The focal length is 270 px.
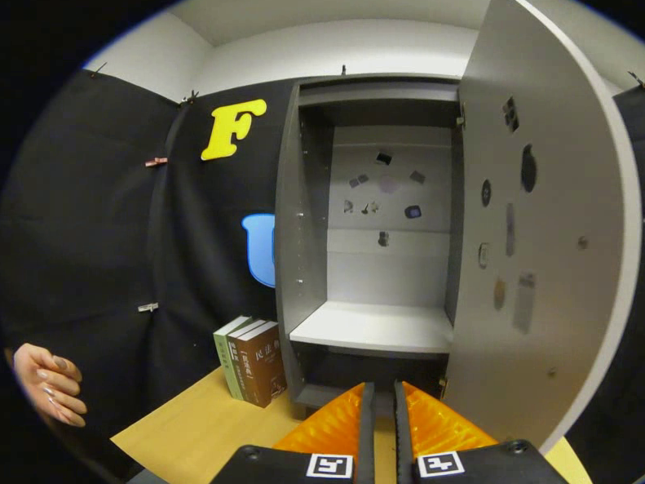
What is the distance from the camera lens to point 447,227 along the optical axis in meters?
0.681

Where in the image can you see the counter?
[205,430]

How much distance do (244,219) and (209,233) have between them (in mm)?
167

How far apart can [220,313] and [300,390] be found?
1.870 ft

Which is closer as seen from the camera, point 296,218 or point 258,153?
point 296,218

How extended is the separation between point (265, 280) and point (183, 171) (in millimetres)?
641

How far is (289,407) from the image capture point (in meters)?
0.630

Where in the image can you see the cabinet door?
(548, 238)

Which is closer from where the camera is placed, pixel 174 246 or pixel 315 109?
pixel 315 109

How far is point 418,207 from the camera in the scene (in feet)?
2.319

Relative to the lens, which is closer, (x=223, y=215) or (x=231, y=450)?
(x=231, y=450)

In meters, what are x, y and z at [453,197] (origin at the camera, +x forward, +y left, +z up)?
(0.651, -0.345, 0.146)

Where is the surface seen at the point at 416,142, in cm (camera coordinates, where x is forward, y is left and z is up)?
(70.4, -25.6, 34.4)

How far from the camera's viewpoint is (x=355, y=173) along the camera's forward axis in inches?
30.00

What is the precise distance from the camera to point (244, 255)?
0.971 meters

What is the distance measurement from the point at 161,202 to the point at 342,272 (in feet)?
2.787

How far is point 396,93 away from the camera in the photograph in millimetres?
467

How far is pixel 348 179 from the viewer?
0.769 meters

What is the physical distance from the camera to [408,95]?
0.462 meters
